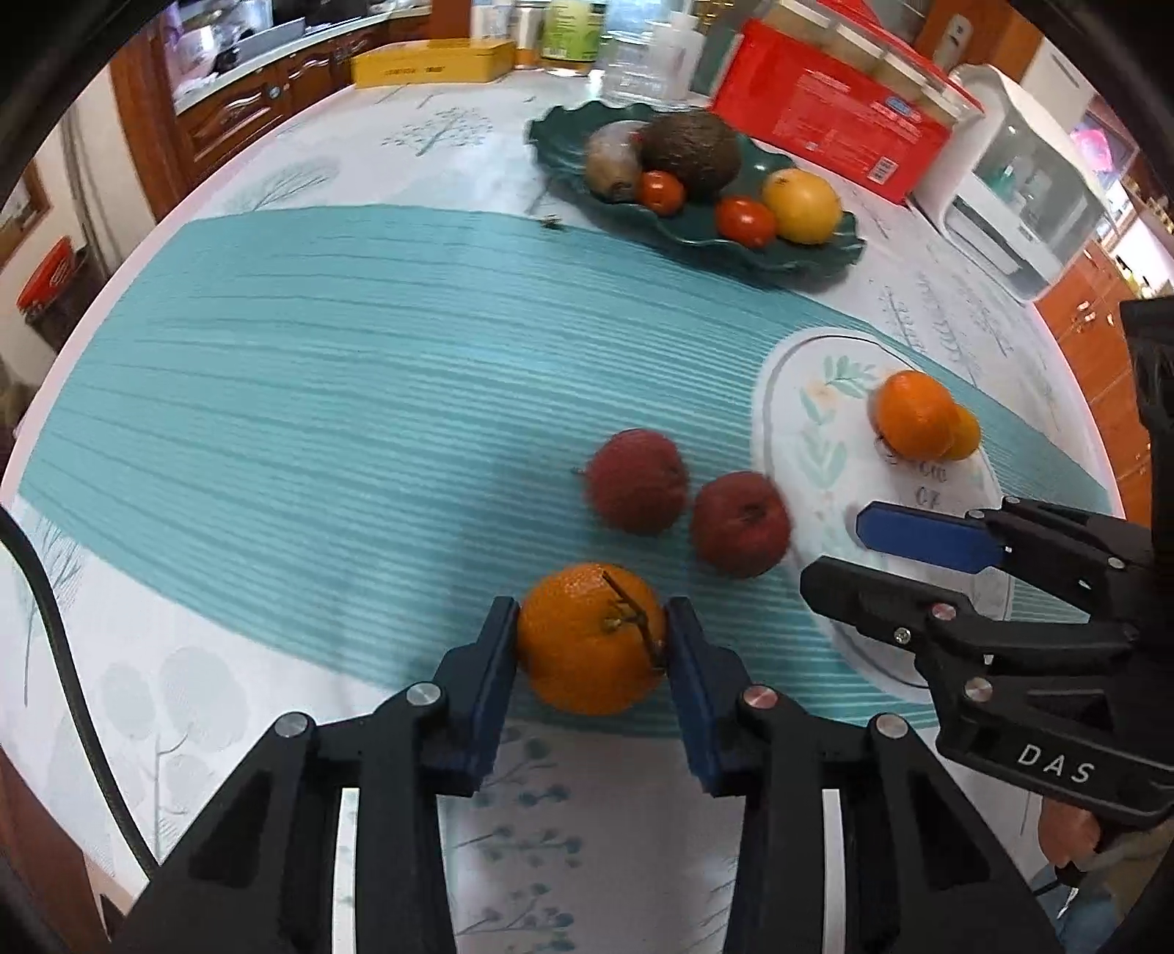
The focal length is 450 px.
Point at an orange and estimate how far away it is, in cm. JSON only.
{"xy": [591, 649], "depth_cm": 9.7}
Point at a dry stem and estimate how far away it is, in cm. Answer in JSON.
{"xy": [633, 606], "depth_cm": 10.2}
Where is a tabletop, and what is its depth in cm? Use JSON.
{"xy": [572, 829], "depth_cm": 10.7}
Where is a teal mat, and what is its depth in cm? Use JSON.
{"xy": [330, 381], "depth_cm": 15.3}
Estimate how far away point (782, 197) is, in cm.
21.3
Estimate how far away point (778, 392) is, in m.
0.187
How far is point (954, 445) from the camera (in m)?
0.179
